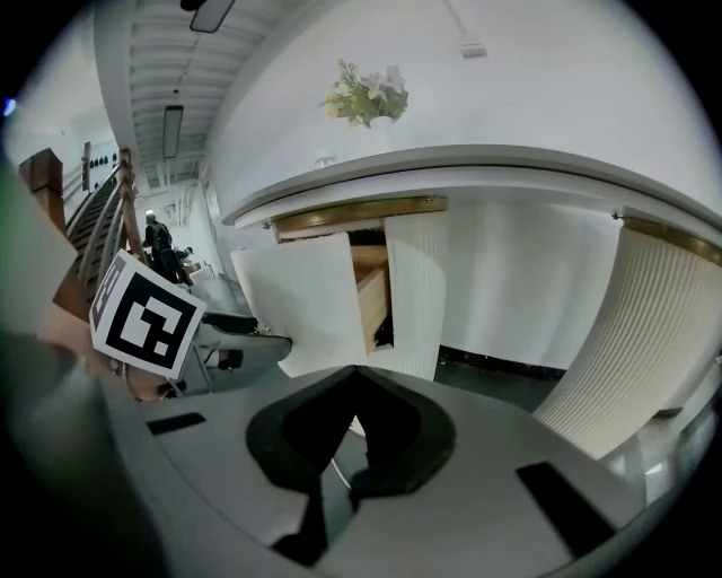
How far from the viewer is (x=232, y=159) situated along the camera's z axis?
4.293ft

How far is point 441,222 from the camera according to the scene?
0.262m

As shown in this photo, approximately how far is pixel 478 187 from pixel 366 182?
0.316 ft

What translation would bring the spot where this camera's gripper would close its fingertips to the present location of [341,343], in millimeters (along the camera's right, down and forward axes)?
(-14, 14, 81)

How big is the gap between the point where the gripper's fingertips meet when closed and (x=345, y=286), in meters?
0.082

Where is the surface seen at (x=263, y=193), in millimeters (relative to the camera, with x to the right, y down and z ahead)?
(-92, -87, 139)

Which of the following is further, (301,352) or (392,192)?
(301,352)

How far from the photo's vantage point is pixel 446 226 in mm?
280

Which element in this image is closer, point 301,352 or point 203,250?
point 301,352

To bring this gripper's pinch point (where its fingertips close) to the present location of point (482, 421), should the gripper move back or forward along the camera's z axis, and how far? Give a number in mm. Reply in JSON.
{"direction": "back", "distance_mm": 60}

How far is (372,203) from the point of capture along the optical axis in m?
0.207

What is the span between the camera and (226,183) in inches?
61.35

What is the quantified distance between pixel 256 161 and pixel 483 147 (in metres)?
1.649

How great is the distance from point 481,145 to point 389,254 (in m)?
0.168

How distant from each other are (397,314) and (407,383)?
199 millimetres

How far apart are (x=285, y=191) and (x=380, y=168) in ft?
0.290

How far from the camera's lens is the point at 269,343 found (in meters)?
0.162

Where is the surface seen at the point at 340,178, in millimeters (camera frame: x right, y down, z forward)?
(-17, -88, 129)

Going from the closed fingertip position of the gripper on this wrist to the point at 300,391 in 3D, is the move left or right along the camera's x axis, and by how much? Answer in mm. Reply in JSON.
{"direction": "left", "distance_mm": 22}

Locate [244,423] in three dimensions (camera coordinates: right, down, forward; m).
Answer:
(-0.044, 0.053, 0.047)

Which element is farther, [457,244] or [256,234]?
[256,234]

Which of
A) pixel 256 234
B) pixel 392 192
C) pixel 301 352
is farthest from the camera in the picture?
pixel 256 234

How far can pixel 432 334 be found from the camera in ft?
1.135

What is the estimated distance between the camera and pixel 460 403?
60mm

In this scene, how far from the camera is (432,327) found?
339 mm

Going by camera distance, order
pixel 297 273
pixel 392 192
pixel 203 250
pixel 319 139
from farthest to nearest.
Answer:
pixel 203 250 → pixel 319 139 → pixel 297 273 → pixel 392 192

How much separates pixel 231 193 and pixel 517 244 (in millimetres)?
2445
